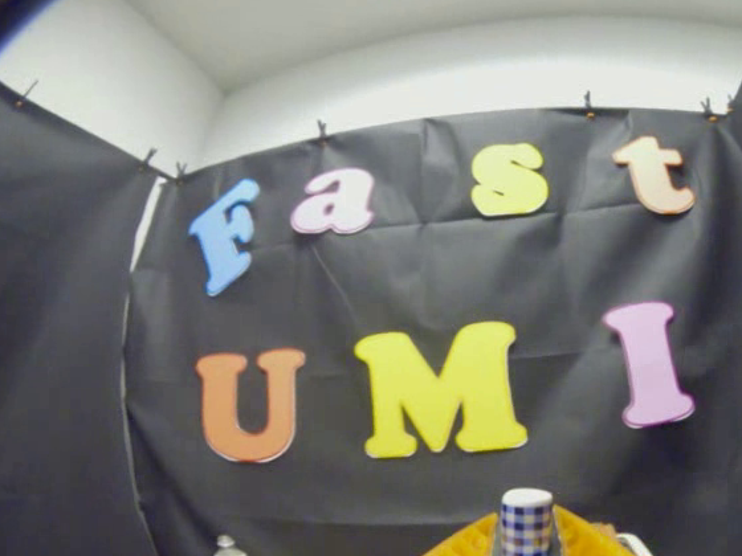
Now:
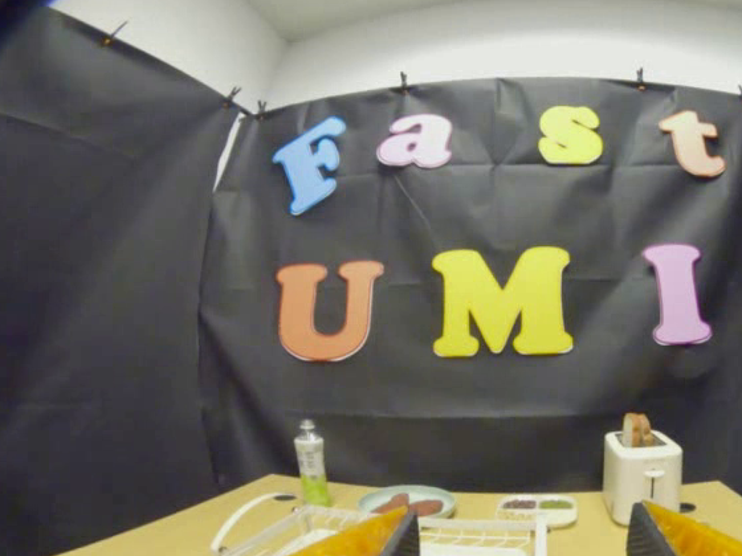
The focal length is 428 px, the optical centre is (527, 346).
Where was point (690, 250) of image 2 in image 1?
[662, 309]
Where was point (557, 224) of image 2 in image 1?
[499, 290]
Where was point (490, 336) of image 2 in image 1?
[429, 433]
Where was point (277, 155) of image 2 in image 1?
[193, 226]
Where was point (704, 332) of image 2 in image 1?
[685, 407]
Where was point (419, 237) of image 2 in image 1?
[340, 319]
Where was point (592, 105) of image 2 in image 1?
[534, 140]
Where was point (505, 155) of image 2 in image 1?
[434, 211]
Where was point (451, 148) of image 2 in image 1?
[372, 208]
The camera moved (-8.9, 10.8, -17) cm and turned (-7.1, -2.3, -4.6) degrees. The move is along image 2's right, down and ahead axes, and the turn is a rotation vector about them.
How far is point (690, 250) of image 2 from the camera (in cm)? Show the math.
In image 1: (662, 309)
Lens distortion: too large to triangulate
Depth by eye ≈ 107.0 cm
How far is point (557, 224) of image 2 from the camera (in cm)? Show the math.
In image 1: (499, 290)
Lens distortion: too large to triangulate
Depth by eye ≈ 106.6 cm
